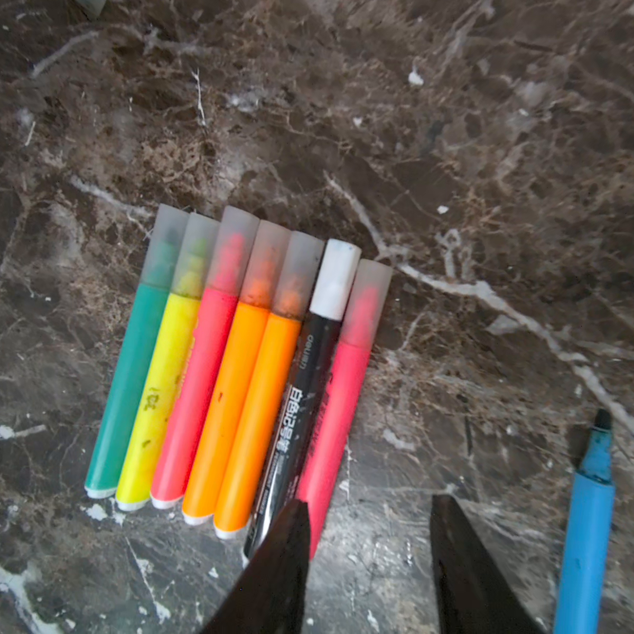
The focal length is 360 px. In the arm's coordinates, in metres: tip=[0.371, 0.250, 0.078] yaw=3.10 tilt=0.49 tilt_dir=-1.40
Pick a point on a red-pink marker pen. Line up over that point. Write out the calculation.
Red-pink marker pen: pixel (337, 410)
Spot straight below the gripper: (388, 434)
Offset right in the picture ≈ -0.022 m
Offset up in the picture ≈ 0.013 m
Picture right, in the arm's axes = (cos(yaw), sin(yaw)) = (cos(3.10), sin(3.10)) = (-0.999, 0.042)
Picture up, in the arm's axes = (-sin(yaw), cos(yaw)) = (-0.042, -0.999)
Move = offset right × picture right + offset up × picture up = -0.022 × (-0.999, 0.042) + 0.013 × (-0.042, -0.999) = (0.021, -0.014) m
Goal = tip + move = (0.371, 0.250) + (0.021, -0.014) = (0.392, 0.236) m
Length of the move = √(0.021² + (-0.014)²) = 0.025 m
Already lined up (within 0.02 m)? 0.025 ≥ 0.02, so no
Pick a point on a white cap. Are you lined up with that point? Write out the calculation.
White cap: pixel (341, 258)
Spot straight below the gripper: (388, 434)
Offset right in the picture ≈ -0.019 m
Offset up in the picture ≈ 0.074 m
Picture right, in the arm's axes = (cos(yaw), sin(yaw)) = (cos(3.10), sin(3.10)) = (-0.999, 0.042)
Picture up, in the arm's axes = (-sin(yaw), cos(yaw)) = (-0.042, -0.999)
Move = offset right × picture right + offset up × picture up = -0.019 × (-0.999, 0.042) + 0.074 × (-0.042, -0.999) = (0.016, -0.075) m
Goal = tip + move = (0.371, 0.250) + (0.016, -0.075) = (0.387, 0.175) m
Length of the move = √(0.016² + (-0.075)²) = 0.077 m
Lined up (within 0.02 m)? 0.077 ≥ 0.02, so no
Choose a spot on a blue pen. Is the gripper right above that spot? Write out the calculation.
Blue pen: pixel (580, 553)
Spot straight below the gripper: (388, 434)
Offset right in the picture ≈ 0.080 m
Offset up in the picture ≈ -0.038 m
Picture right, in the arm's axes = (cos(yaw), sin(yaw)) = (cos(3.10), sin(3.10)) = (-0.999, 0.042)
Picture up, in the arm's axes = (-sin(yaw), cos(yaw)) = (-0.042, -0.999)
Move = offset right × picture right + offset up × picture up = 0.080 × (-0.999, 0.042) + (-0.038) × (-0.042, -0.999) = (-0.078, 0.041) m
Goal = tip + move = (0.371, 0.250) + (-0.078, 0.041) = (0.293, 0.291) m
Length of the move = √((-0.078)² + 0.041²) = 0.088 m
Lined up (within 0.02 m)? 0.088 ≥ 0.02, so no
